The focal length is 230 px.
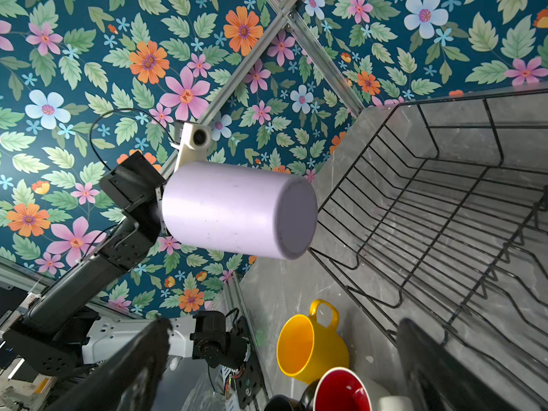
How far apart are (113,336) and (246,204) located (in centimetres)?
45.0

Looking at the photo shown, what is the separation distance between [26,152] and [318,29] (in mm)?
859

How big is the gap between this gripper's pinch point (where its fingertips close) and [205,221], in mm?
123

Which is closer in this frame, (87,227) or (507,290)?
(507,290)

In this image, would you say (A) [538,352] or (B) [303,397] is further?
(B) [303,397]

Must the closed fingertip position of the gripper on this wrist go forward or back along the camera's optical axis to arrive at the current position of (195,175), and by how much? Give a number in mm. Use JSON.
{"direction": "forward", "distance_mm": 114}

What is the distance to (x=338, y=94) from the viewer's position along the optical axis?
828 millimetres

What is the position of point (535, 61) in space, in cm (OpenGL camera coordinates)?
(45.9, 23.7, -38.2)

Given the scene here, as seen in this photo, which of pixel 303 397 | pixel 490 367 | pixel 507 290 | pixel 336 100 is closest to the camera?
pixel 490 367

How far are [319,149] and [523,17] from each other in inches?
22.54

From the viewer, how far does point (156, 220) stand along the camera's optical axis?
37.7 cm

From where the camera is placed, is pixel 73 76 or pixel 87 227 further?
pixel 87 227

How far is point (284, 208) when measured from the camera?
0.180m

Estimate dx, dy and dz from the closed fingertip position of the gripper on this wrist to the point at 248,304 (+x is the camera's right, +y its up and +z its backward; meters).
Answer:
(-0.072, -0.224, -0.589)

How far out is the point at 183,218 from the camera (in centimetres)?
20.7

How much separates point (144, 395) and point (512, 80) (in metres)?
0.684

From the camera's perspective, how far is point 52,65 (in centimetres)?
58.2

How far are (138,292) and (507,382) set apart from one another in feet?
2.909

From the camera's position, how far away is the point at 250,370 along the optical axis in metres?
0.526

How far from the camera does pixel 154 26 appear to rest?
62.1cm

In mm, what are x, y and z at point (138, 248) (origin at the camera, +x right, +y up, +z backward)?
(-208, -61, -364)

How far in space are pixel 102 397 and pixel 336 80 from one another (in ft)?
2.955

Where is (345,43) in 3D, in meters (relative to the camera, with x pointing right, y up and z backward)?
(0.208, 0.444, -0.654)

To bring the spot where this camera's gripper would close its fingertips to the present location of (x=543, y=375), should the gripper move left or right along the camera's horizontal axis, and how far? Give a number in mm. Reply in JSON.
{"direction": "right", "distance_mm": 271}

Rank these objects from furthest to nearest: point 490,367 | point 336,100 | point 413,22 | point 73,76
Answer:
point 336,100 > point 73,76 > point 413,22 > point 490,367

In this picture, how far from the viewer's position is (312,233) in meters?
0.213

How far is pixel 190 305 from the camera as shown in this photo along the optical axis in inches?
33.65
